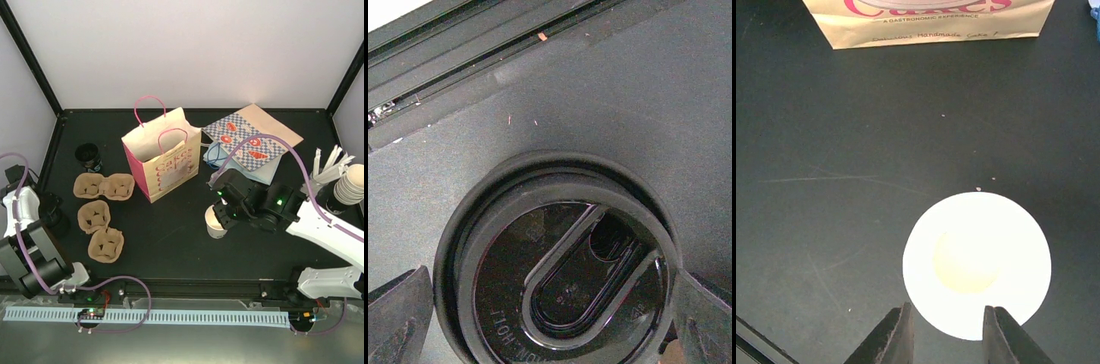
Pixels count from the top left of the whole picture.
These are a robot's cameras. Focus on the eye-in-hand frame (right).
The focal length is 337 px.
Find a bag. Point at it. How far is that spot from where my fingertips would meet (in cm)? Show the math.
Where the fingertips would meet: pixel (948, 323), depth ~ 9.6 cm
Bag: pixel (925, 16), depth ~ 28.2 cm
Ahead = object depth - fingertip depth = 28.2 - 9.6 = 18.6 cm
Right of the fingertips ~ -1.4 cm
Down from the fingertips ~ -19.4 cm
Total distance = sqrt(ahead**2 + right**2 + down**2) = sqrt(18.6**2 + (-1.4)**2 + (-19.4)**2) = 26.9 cm
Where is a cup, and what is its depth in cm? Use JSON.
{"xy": [977, 257], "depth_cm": 30.4}
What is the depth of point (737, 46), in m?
0.342
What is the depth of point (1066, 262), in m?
0.306
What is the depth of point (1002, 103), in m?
0.327
